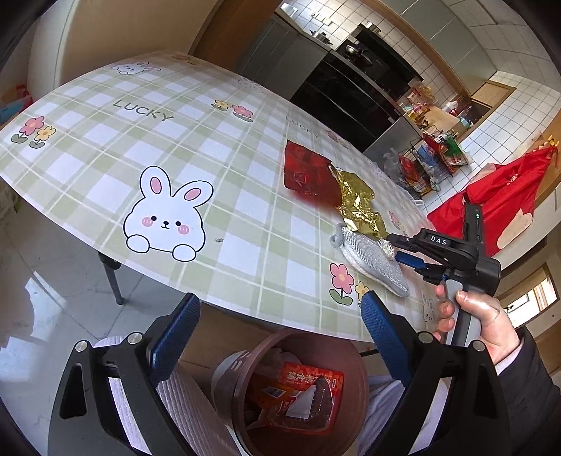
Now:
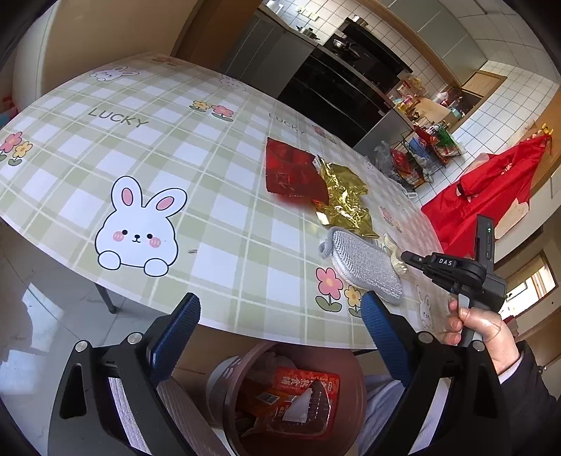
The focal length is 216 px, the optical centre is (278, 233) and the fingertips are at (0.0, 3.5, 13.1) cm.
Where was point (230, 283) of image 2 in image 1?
[253, 272]
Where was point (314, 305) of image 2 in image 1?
[328, 297]
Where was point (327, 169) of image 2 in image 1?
[339, 176]
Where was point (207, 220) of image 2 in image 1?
[232, 212]
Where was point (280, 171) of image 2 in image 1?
[297, 170]
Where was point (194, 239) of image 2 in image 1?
[220, 229]
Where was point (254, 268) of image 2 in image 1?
[274, 259]
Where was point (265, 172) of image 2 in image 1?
[284, 171]
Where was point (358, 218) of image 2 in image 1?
[372, 221]
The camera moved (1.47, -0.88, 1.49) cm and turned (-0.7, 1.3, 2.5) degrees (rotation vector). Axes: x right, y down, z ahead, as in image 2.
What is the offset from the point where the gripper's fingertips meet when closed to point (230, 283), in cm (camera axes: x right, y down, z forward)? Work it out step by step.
Match in image 1: (253, 272)
Lens distortion: small
Without the rotation = (253, 272) rotated by (0.7, -1.3, -2.5) degrees = (250, 271)
Shift in x = 250 - 230 = 20 px
Pixels from centre = 250 - 278 = -28 px
Depth = (focal length * move right - pixels from centre * move ahead) / shift = (216 * 1.47 - (-28) * 1.49) / 20 = (317.52 - (-41.72)) / 20 = 359.24 / 20 = 18.0 cm
Right of the camera ≈ -4.2 cm
Down from the camera ≈ 4.4 cm
Offset = (right, down, depth) - fingertips = (-4.2, 4.4, 18.0) - (0.0, 3.5, 13.1) = (-4.2, 0.9, 4.9) cm
If I closed now, would that point be between the fingertips? no
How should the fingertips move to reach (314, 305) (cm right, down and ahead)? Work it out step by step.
Match in image 1: (328, 297)
Lens distortion: small
Without the rotation = (328, 297) rotated by (0.7, -1.3, -2.5) degrees = (325, 292)
Shift in y = 292 - 305 = -13 px
Pixels from centre = 292 - 233 = 59 px
Depth = (focal length * move down - pixels from centre * move ahead) / shift = (216 * (-0.88) - 59 * 1.49) / (-13) = (-190.08 - 87.91) / (-13) = -277.99 / (-13) = 21.4 cm
Right of the camera ≈ 3.7 cm
Down from the camera ≈ 7.5 cm
Offset = (right, down, depth) - fingertips = (3.7, 7.5, 21.4) - (0.0, 3.5, 13.1) = (3.7, 4.0, 8.3) cm
If I closed now, would that point be between the fingertips? no
